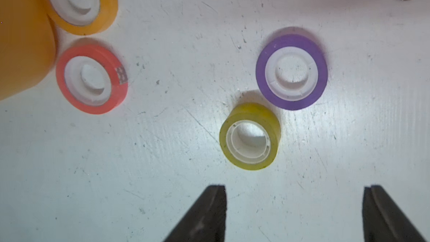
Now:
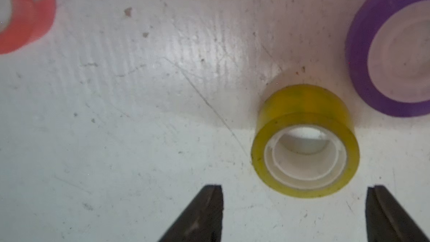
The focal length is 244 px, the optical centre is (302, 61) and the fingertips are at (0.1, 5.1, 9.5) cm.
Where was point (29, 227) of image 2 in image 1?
[108, 234]
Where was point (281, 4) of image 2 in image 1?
[223, 64]
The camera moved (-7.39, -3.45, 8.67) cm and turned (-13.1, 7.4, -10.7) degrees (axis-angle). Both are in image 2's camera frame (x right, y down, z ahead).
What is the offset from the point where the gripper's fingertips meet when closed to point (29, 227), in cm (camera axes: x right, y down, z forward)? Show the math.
In image 1: (108, 234)
Lens distortion: small
With the camera's turn undone = (108, 234) rotated by (13.1, -7.4, 10.7) degrees = (53, 136)
Parallax in y = 136 − 227 = -91 px
Pixels from centre = 136 − 61 = 75 px
Depth = (focal length × move down − pixels from centre × move ahead) ÷ parallax = (244 × (-3.45) − 75 × 8.67) ÷ (-91) = (-841.8 − 650.25) ÷ (-91) = -1492.05 ÷ (-91) = 16.4 cm
Right of the camera ≈ -18.4 cm
Down from the camera ≈ 10.4 cm
Offset = (right, down, depth) − fingertips = (-18.4, 10.4, 16.4) − (0.1, 5.1, 9.5) = (-18.5, 5.3, 6.9) cm
Between the fingers? no
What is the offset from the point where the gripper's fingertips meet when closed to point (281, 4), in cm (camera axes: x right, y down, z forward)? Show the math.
In image 1: (223, 64)
Lens distortion: small
With the camera's turn undone = (223, 64) rotated by (13.1, -7.4, 10.7) degrees = (190, -13)
Parallax in x = 190 − 281 = -91 px
Pixels from centre = 190 − 302 = -112 px
Depth = (focal length × move right − pixels from centre × move ahead) ÷ parallax = (244 × (-7.39) − (-112) × 8.67) ÷ (-91) = (-1803.16 − (-971.04)) ÷ (-91) = -832.12 ÷ (-91) = 9.1 cm
Right of the camera = (x − centre x) × depth ÷ focal length = (281 − 302) × 9.1 ÷ 244 = -0.8 cm
Down from the camera = (y − centre y) × depth ÷ focal length = (4 − 61) × 9.1 ÷ 244 = -2.1 cm
Offset = (right, down, depth) − fingertips = (-0.8, -2.1, 9.1) − (0.1, 5.1, 9.5) = (-0.9, -7.2, -0.4) cm
Between the fingers? no
